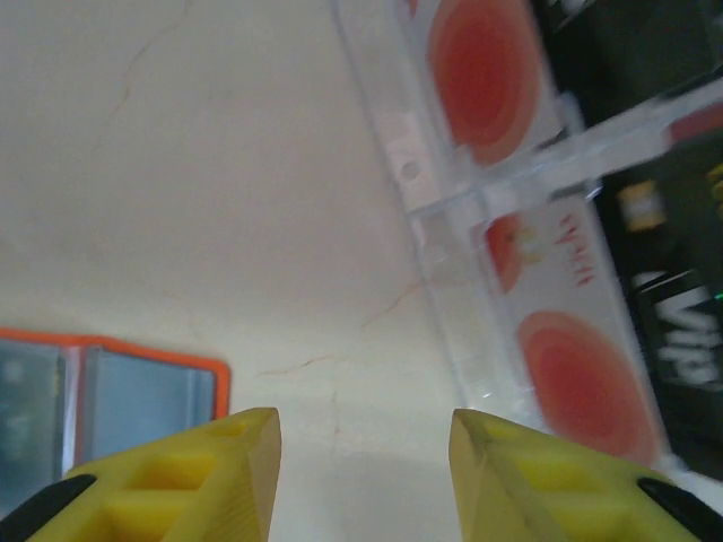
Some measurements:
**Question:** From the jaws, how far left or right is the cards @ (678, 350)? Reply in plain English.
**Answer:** For the fingers to line up with the cards @ (678, 350), the hand should shift 7.6 centimeters right.

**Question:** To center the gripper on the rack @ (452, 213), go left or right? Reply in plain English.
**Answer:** Relative to the gripper, the rack @ (452, 213) is on the right.

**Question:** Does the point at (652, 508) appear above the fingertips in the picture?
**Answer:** No.

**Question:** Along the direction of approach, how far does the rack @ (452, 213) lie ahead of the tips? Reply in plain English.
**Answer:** To be level with the rack @ (452, 213), the gripper must still advance 10.8 centimeters.

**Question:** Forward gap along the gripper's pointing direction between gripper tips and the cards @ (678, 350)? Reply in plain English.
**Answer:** The gripper's remaining advance to be level with the cards @ (678, 350) is 1.9 centimeters.

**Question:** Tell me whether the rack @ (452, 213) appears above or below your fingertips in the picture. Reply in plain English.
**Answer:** In the picture, the rack @ (452, 213) is above the fingertips.

